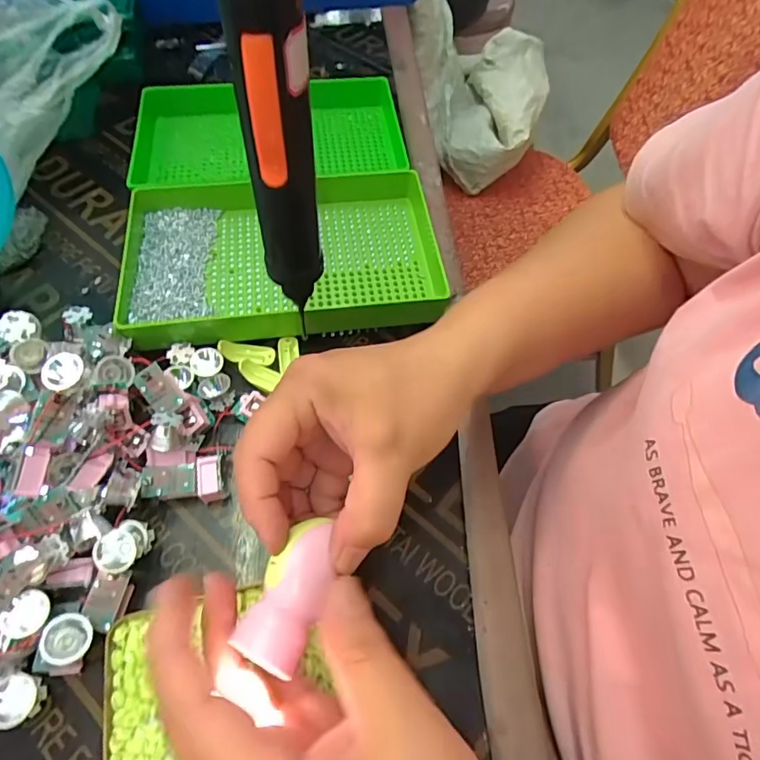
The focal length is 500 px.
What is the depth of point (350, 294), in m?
0.400
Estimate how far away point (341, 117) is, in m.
0.481
